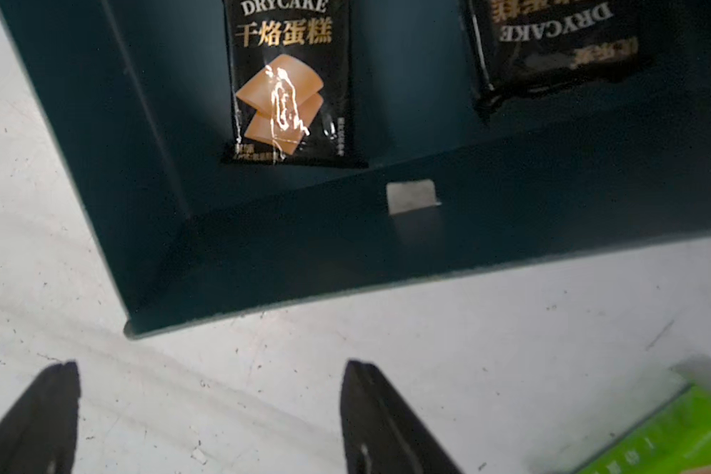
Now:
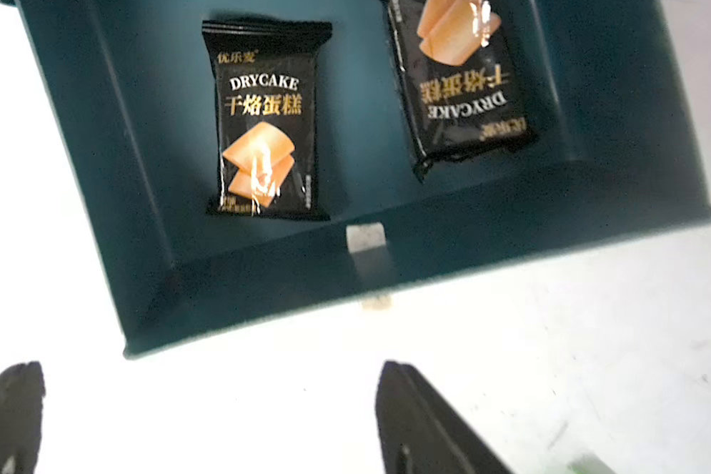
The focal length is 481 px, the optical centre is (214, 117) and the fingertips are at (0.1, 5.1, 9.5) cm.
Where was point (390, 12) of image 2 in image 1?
out of view
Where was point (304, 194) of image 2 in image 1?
[335, 139]
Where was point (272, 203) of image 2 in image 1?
[297, 150]
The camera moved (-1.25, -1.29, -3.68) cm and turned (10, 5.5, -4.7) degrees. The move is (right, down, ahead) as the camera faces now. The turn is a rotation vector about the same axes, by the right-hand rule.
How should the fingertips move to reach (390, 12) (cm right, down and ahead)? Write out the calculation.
Same point in image 1: out of view, so can't triangulate
Estimated depth ~ 19.7 cm
Right of the camera ~ 7.2 cm
Down from the camera ~ -4.0 cm
From the fingertips = (right, down, depth) - fingertips = (7.2, -4.0, 19.7) - (0.1, 5.1, 9.5) = (7.1, -9.1, 10.2) cm
Between the fingers? no
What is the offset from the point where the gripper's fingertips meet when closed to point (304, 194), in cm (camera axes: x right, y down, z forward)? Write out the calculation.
Same point in image 1: (335, 139)
Lens distortion: small, but non-square pixels can throw off triangulation
Estimated depth ~ 20.8 cm
Right of the camera ~ 3.9 cm
Down from the camera ~ 3.1 cm
From the fingertips = (right, down, depth) - fingertips = (3.9, 3.1, 20.8) - (0.1, 5.1, 9.5) = (3.8, -2.0, 11.3) cm
Between the fingers? no
